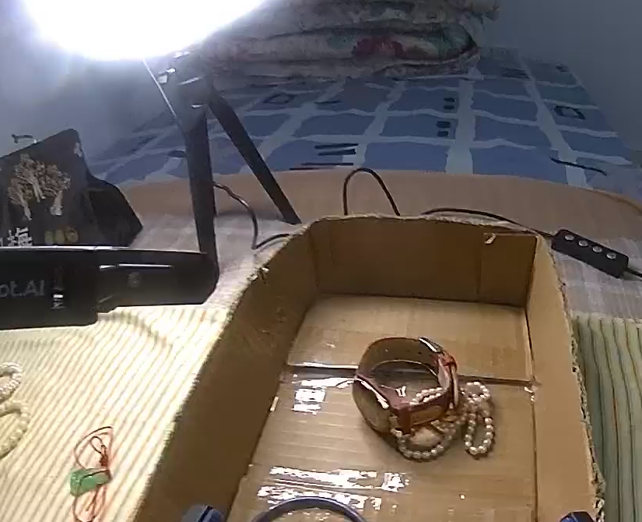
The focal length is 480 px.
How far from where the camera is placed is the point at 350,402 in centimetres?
26.8

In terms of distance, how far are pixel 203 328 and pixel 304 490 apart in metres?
0.168

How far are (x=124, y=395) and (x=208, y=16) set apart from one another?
29.1 cm

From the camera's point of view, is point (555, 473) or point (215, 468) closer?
point (555, 473)

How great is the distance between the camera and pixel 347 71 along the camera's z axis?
1082 mm

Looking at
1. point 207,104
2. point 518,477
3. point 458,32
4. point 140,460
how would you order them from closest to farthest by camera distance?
1. point 518,477
2. point 140,460
3. point 207,104
4. point 458,32

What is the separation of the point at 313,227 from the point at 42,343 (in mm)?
264

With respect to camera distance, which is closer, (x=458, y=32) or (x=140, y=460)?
(x=140, y=460)

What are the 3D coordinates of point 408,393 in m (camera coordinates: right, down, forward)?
(0.051, 0.076, 0.265)

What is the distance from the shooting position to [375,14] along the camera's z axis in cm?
98.4

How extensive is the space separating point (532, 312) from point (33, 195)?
19.01 inches

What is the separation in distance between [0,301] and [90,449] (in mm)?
221

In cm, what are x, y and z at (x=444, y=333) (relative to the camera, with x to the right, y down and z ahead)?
(8.1, 4.6, 30.3)

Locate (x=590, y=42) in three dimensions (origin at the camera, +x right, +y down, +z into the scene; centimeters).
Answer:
(80.8, -76.4, 125.9)

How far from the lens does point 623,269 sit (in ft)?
1.118

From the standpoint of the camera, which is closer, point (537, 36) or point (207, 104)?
point (207, 104)

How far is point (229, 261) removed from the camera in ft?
1.433

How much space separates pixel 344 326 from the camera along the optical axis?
321 millimetres

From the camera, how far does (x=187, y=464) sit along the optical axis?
198 millimetres

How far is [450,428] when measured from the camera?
0.235 m

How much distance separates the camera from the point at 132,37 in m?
0.354

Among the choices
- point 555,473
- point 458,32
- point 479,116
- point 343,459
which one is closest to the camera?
point 555,473

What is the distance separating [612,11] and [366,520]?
1.612m
